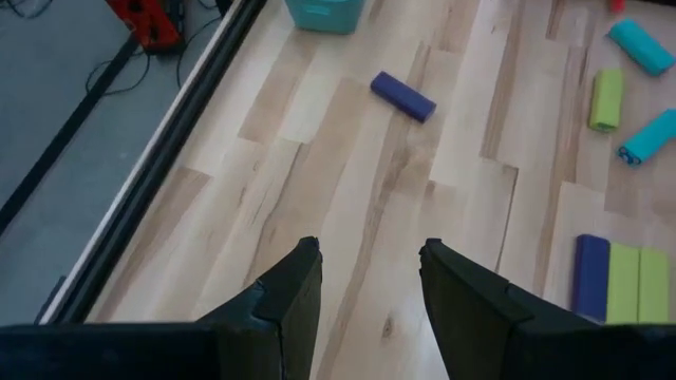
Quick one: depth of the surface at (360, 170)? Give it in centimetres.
37.0
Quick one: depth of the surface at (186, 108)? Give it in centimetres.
38.6
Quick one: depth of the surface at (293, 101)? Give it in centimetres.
40.4
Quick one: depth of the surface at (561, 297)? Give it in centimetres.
31.5
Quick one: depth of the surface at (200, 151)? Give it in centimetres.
38.6
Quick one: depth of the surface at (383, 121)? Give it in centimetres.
38.9
